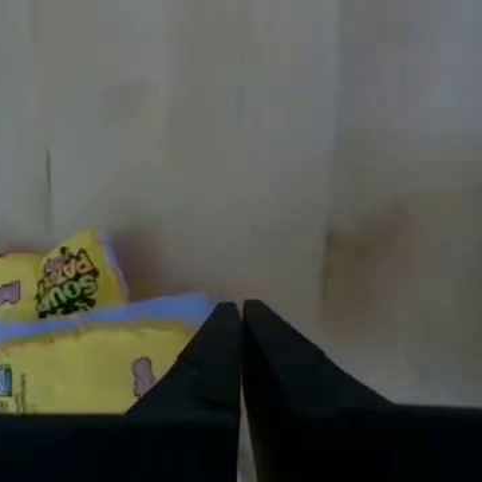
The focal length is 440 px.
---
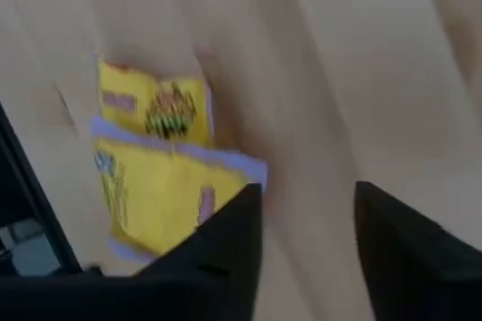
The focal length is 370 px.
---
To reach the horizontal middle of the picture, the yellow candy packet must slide right.
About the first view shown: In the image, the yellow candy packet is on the left.
